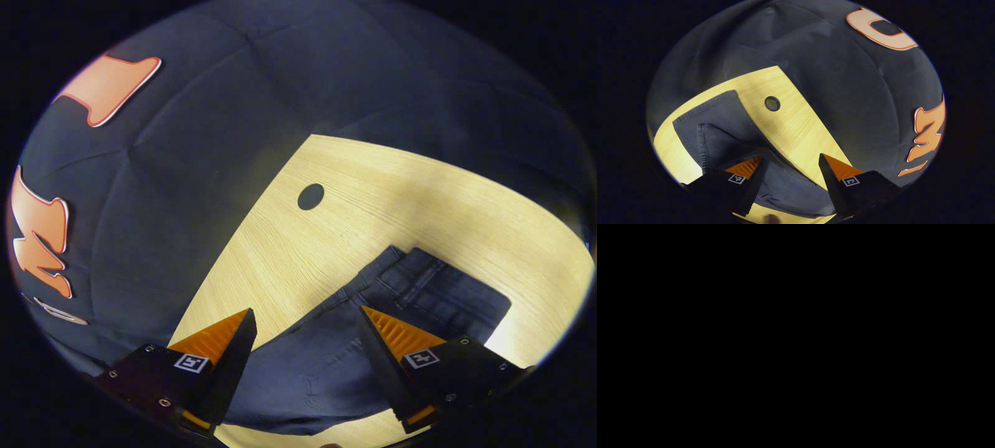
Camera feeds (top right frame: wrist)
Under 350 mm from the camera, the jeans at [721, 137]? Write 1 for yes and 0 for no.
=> 1
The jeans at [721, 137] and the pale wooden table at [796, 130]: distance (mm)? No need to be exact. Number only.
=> 258
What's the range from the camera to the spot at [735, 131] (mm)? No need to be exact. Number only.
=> 231
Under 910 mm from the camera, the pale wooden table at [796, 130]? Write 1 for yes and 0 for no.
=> 1
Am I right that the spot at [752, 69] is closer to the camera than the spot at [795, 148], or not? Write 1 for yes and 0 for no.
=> 0
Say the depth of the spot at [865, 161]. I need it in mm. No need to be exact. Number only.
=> 435
